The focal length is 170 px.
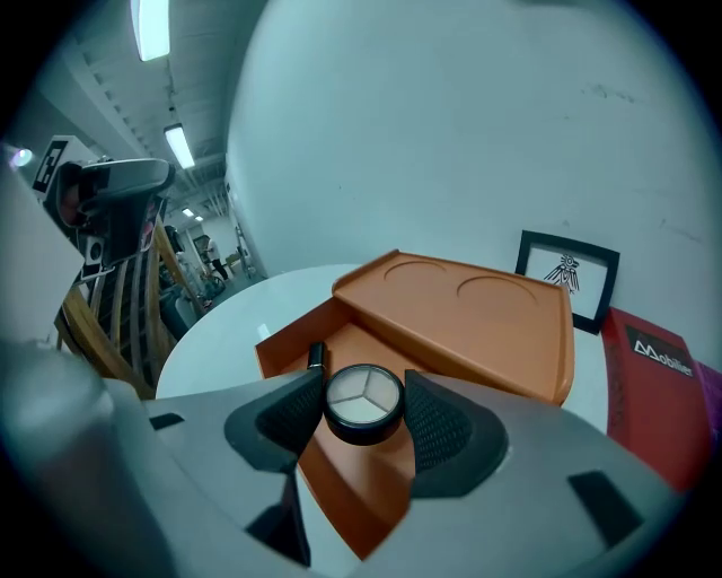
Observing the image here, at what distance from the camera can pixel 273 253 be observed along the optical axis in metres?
1.503

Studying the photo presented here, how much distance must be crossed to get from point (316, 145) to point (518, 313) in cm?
63.1

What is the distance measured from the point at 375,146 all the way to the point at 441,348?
0.404 meters

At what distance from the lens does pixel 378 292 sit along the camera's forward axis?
0.656 feet

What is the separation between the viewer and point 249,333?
303 millimetres

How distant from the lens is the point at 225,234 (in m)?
3.444

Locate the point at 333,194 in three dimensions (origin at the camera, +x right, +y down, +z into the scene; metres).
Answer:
(-0.086, -0.297, 0.491)

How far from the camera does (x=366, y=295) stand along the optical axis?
0.662ft

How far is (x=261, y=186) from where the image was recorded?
1015mm

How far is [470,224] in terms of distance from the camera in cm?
25.3

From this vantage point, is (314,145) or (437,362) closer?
(437,362)

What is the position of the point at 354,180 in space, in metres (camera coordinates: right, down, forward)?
(-0.016, -0.284, 0.399)

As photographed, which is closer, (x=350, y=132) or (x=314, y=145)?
(x=350, y=132)

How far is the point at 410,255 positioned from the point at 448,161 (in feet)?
0.576

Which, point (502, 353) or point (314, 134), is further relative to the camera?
point (314, 134)

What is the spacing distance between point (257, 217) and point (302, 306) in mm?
1582

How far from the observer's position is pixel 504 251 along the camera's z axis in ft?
0.746

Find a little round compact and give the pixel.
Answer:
(363, 401)
